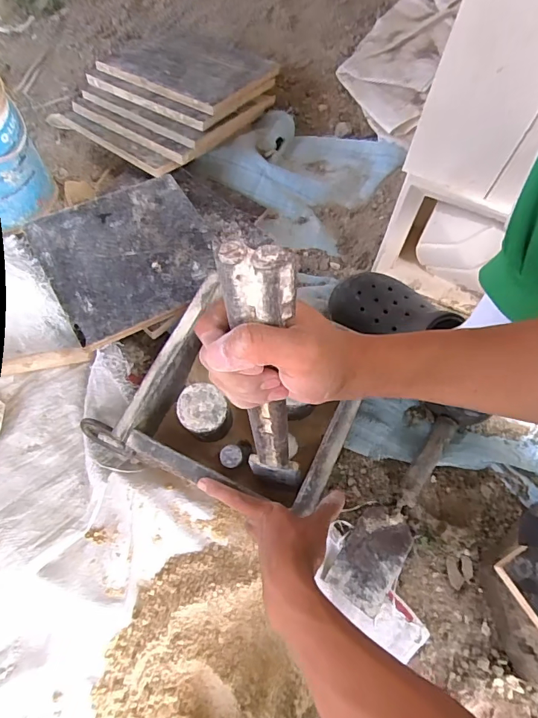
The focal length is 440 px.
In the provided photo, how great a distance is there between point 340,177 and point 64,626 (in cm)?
78.3

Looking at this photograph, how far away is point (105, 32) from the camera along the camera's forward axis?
947 mm

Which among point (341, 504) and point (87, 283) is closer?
point (341, 504)

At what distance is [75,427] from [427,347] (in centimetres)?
50.4

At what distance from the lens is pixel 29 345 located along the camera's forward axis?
0.66 metres

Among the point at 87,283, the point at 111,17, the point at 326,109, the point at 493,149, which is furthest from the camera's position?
the point at 111,17

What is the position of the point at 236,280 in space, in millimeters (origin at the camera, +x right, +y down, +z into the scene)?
(-15, -36, 202)

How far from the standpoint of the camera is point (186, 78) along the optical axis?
75.9 centimetres

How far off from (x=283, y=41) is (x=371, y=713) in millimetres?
1144

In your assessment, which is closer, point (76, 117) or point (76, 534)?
point (76, 534)

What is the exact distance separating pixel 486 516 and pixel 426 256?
1.196 ft

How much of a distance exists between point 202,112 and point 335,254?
322 mm

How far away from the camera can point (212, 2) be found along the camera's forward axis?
983 mm

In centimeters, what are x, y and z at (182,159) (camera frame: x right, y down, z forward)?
(-14.2, -32.7, 71.6)

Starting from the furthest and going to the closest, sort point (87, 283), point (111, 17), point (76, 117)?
point (111, 17) > point (76, 117) > point (87, 283)

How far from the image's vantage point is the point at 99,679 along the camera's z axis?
0.49 m

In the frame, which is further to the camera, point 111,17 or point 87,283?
point 111,17

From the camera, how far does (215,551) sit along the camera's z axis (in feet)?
1.79

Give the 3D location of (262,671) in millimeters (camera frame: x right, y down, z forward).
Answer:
(-7, 353, 493)

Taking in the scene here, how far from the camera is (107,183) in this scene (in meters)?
0.77

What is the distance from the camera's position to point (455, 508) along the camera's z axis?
0.58m

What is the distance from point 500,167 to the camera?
0.47 m

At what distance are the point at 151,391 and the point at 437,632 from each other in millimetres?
442
